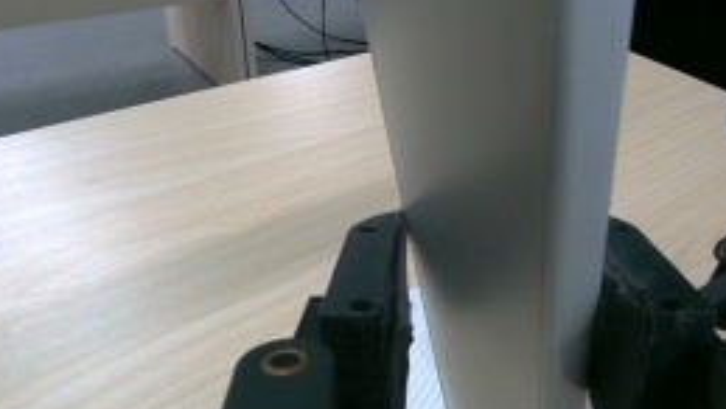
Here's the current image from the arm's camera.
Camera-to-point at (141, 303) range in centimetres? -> 31.1
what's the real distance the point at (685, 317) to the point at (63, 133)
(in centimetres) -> 45.4
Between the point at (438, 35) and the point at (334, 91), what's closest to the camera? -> point at (438, 35)
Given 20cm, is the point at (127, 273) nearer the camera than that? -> No
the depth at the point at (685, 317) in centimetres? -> 6.8
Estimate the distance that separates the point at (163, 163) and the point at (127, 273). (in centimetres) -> 10.7
